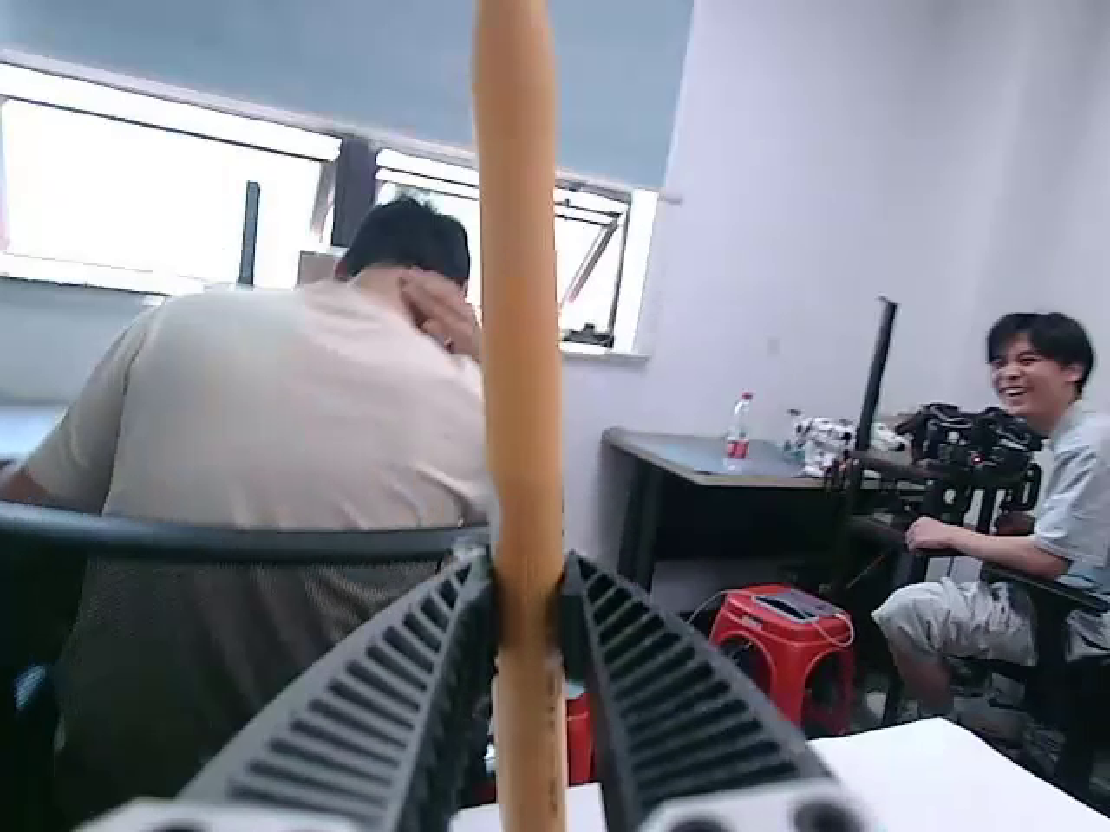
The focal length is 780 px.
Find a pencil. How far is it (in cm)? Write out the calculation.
Position in the image: (517, 295)
Endpoints: (484, 416), (560, 415)
Span in pixels = sqrt((560 - 484)**2 + (416 - 415)**2) = 76 px
Real span ~ 1.1 cm
Distance = focal length * real span / span in pixels = 780 * 1.1 / 76 = 11.3 cm
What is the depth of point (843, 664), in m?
2.278
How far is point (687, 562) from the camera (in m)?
2.807
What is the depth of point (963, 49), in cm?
300.7
